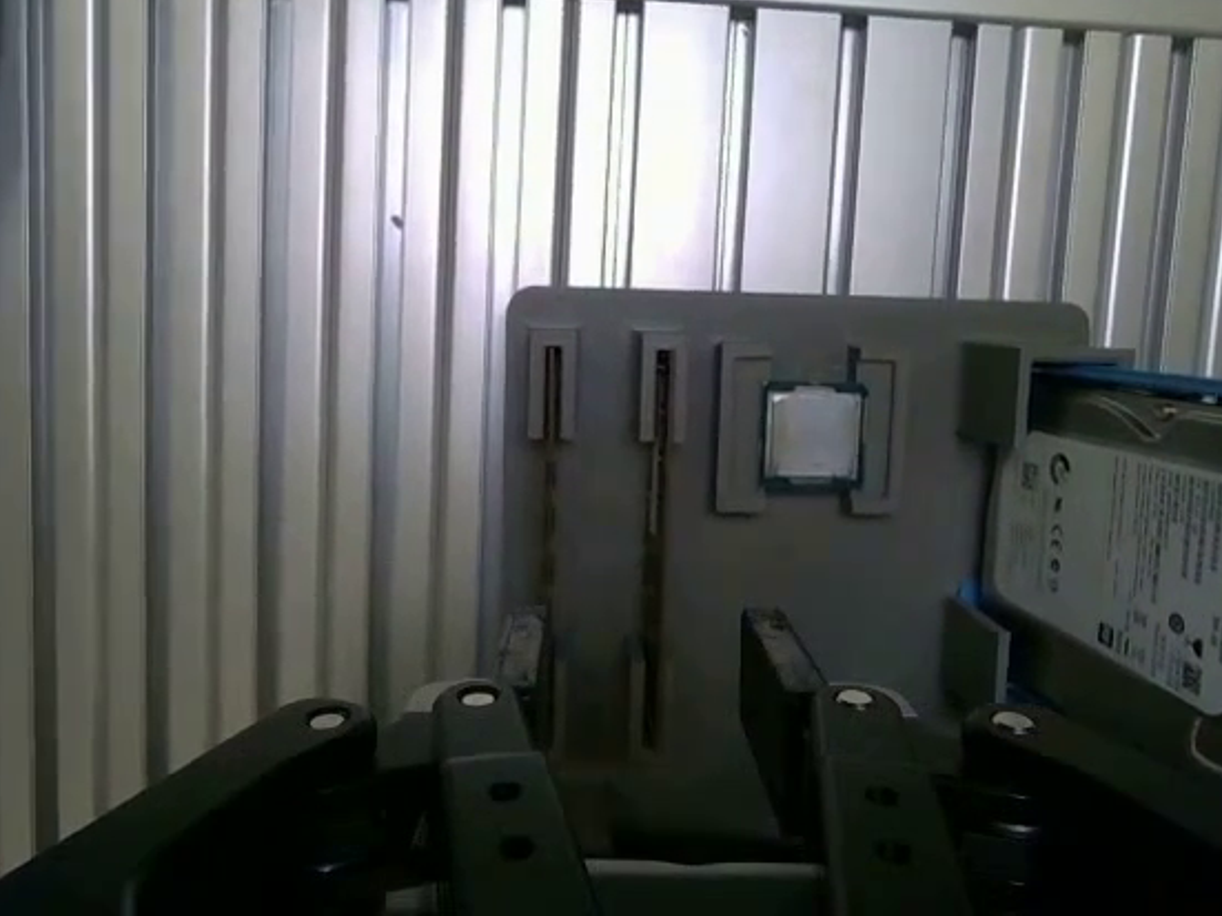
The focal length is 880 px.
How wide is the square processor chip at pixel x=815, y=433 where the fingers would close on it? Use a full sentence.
Side to side, the width of the square processor chip at pixel x=815, y=433 is about 1.3 inches.
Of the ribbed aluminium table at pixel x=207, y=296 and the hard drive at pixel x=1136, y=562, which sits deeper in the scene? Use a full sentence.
In this photo, of the ribbed aluminium table at pixel x=207, y=296 and the hard drive at pixel x=1136, y=562, the more distant one is the ribbed aluminium table.
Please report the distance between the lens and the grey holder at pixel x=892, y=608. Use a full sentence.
In this image, the depth of the grey holder at pixel x=892, y=608 is roughly 12.4 inches.
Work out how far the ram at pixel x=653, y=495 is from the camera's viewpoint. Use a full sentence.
Relative to the camera, the ram at pixel x=653, y=495 sits at a depth of 11.9 inches.
